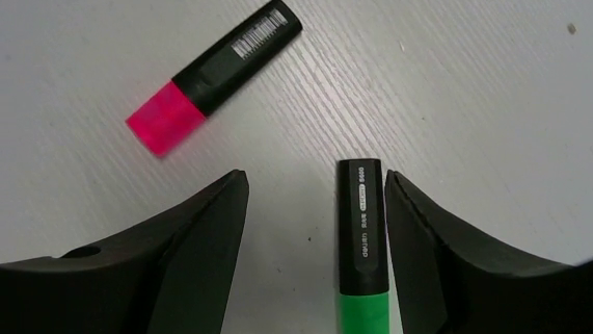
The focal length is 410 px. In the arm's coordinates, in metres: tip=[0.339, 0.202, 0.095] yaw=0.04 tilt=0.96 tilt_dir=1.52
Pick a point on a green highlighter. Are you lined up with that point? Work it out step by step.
Green highlighter: at (362, 264)
Spot straight below the gripper: (302, 174)
Error right in the picture ~ 0.032 m
Error up in the picture ~ -0.048 m
Picture right, in the arm's axes = (cos(yaw), sin(yaw)) = (cos(0.04), sin(0.04)) = (0.999, 0.040)
Picture up, in the arm's axes = (-sin(yaw), cos(yaw)) = (-0.040, 0.999)
Move = error right * picture right + error up * picture up = 0.032 * (0.999, 0.040) + (-0.048) * (-0.040, 0.999) = (0.034, -0.047) m
Target = tip + move = (0.339, 0.202) + (0.034, -0.047) = (0.373, 0.155) m
Distance to move = sqrt(0.034**2 + (-0.047)**2) = 0.058 m
Lined up (within 0.02 m)? 0.058 >= 0.02, so no
